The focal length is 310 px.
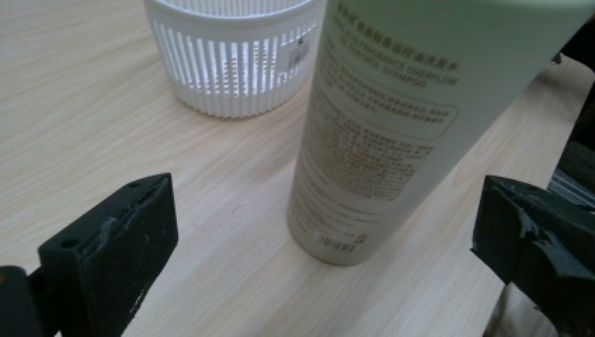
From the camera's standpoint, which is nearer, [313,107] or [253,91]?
[313,107]

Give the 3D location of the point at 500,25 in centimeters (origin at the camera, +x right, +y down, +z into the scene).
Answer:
(5.0, -3.5, 7.4)

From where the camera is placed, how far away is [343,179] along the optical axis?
0.139 metres

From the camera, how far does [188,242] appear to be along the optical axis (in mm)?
209

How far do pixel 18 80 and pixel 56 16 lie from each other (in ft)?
0.388

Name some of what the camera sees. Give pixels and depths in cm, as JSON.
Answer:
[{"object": "basket", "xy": [232, 56], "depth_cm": 22.6}, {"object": "bottle", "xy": [392, 132], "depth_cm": 10.9}]

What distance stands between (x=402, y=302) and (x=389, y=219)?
8.0 centimetres

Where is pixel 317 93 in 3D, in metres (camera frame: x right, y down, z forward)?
(0.008, -0.032, 0.128)

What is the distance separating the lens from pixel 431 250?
0.746 ft

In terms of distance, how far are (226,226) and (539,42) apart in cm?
19.6

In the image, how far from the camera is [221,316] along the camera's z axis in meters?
0.184

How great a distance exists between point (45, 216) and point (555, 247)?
0.270 meters

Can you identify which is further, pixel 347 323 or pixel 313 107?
pixel 347 323

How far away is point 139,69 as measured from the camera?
31.1 cm

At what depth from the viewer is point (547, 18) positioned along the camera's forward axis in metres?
0.074

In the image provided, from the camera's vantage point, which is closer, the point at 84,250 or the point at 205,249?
the point at 84,250

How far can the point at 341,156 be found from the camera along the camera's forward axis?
0.428 feet

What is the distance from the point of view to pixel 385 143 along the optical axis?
114 millimetres
